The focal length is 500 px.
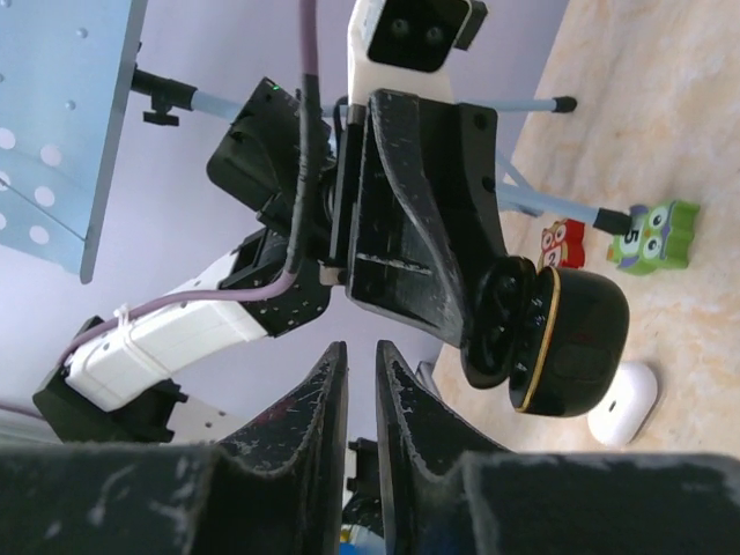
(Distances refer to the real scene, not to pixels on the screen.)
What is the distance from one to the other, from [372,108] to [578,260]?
0.33 meters

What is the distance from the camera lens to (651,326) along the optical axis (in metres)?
0.37

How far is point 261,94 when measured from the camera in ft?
0.96

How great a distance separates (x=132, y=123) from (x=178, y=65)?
4.10 inches

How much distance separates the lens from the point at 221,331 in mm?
377

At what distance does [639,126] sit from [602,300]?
366mm

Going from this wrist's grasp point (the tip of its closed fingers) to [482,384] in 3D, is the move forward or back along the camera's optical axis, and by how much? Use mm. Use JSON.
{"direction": "forward", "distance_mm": 38}

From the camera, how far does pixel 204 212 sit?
751 mm

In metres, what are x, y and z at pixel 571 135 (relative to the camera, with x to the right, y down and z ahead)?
(0.231, -0.162, 0.569)

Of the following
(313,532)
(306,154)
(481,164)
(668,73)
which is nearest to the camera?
(313,532)

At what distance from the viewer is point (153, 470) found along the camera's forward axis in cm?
3.3

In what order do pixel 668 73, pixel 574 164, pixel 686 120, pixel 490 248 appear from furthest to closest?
pixel 574 164
pixel 668 73
pixel 686 120
pixel 490 248

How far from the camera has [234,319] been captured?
0.37 m

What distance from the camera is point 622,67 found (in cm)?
50.2

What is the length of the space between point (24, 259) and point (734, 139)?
875 mm

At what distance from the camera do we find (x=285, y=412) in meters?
0.09

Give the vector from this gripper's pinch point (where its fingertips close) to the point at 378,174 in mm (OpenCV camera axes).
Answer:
(6, -69, 82)

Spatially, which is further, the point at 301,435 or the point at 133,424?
the point at 133,424

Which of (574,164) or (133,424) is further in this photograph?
(574,164)

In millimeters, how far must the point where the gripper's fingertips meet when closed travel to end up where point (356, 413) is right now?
765

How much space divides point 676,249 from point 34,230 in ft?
1.90

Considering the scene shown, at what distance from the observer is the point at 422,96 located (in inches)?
10.01

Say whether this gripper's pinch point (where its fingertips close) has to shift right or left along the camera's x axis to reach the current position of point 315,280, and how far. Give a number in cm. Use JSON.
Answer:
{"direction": "left", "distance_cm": 3.5}

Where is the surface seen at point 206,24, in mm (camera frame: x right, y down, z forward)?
(-222, -343, 679)

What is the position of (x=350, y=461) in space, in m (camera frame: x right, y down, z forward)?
(-0.020, 0.194, 0.523)

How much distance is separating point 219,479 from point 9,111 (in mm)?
563

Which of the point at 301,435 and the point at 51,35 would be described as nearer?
the point at 301,435
